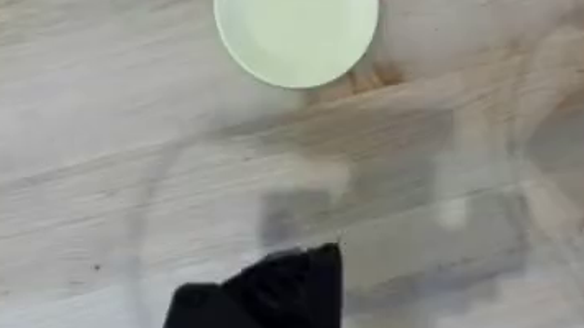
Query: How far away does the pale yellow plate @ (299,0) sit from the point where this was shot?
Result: In this image, the depth of the pale yellow plate @ (299,0) is roughly 43.6 centimetres.
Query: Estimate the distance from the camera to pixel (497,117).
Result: The distance from the camera to pixel (497,117) is 43.3 centimetres.
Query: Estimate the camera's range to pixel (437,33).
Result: Pixel (437,33) appears at a camera distance of 43.6 centimetres.
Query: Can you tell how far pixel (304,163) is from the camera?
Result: The depth at pixel (304,163) is 43.8 centimetres.
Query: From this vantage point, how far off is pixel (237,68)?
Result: Along the camera's viewing axis, pixel (237,68) is 44.1 centimetres out.
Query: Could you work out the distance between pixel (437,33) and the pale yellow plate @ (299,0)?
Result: Going straight from pixel (437,33) to the pale yellow plate @ (299,0) covers 10.2 centimetres.
